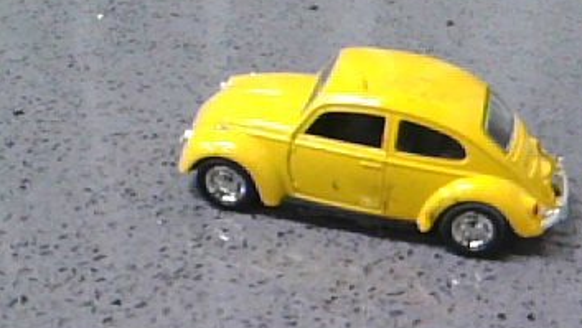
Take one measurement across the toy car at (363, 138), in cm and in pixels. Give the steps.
Real size ~ 10.6 cm
Opposite edges: (202, 108), (565, 177)
Apparent size = sqrt((565 - 202)**2 + (177 - 108)**2) = 369 px
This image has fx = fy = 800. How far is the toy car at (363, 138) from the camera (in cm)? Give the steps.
Depth = focal length * real size / apparent size = 800 * 10.6 / 369 = 23.0 cm
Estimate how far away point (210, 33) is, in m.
0.325
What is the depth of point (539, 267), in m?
0.225
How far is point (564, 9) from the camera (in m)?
0.387
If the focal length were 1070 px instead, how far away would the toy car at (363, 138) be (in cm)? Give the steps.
Depth = focal length * real size / apparent size = 1070 * 10.6 / 369 = 30.7 cm
